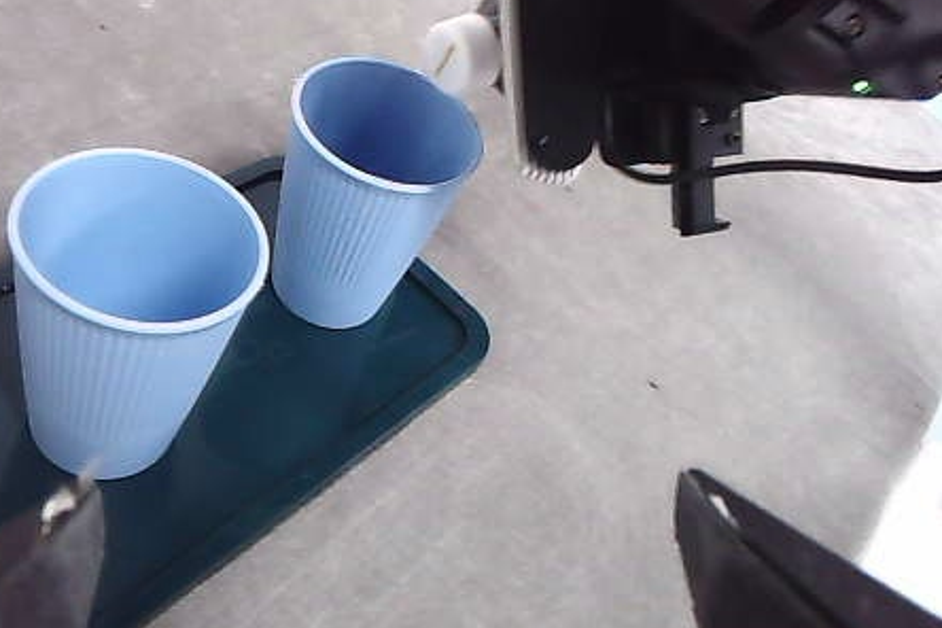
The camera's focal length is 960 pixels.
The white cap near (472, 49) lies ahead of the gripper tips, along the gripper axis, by 267 millimetres.
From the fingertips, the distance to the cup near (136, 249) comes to 264 millimetres.
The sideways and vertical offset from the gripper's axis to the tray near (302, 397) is 41 millimetres left and 133 millimetres down.
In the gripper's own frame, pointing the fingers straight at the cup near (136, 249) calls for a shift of 98 millimetres left and 49 millimetres down.
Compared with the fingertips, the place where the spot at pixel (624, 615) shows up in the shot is lower.
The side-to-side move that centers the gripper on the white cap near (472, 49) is 29 millimetres right.
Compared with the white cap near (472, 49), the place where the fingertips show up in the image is lower.
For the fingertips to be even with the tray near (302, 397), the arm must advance 280 millimetres.
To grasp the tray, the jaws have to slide left.
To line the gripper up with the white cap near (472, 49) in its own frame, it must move 22 millimetres up.
